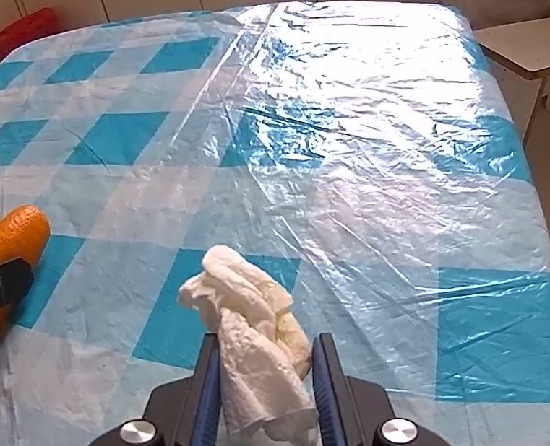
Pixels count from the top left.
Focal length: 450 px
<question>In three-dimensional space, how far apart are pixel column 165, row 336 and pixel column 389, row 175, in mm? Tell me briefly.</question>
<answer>The 3D distance between pixel column 165, row 336 and pixel column 389, row 175 comes to 127 mm.</answer>
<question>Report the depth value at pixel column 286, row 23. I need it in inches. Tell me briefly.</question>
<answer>Measured from the camera, pixel column 286, row 23 is 14.0 in away.</answer>
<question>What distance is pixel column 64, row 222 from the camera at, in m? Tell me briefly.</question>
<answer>The distance between the lens and pixel column 64, row 222 is 0.221 m.</answer>
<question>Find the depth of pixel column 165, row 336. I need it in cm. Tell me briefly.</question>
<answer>Pixel column 165, row 336 sits 16.4 cm from the camera.</answer>
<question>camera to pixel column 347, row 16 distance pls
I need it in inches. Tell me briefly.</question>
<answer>The depth of pixel column 347, row 16 is 13.9 in.</answer>
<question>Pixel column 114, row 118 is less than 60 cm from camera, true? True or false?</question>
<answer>true</answer>
